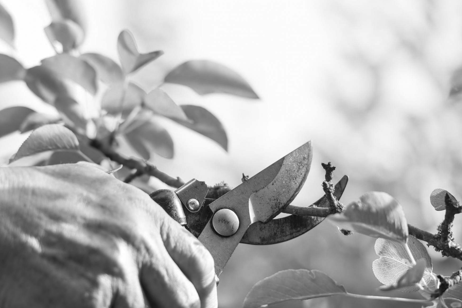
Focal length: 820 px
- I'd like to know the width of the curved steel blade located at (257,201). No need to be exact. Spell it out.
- One inch
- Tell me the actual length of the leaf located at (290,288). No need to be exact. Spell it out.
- Two inches
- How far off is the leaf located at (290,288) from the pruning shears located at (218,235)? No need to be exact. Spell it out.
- Three inches
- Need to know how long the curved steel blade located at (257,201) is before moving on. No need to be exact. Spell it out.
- Three inches
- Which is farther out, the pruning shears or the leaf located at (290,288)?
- The pruning shears
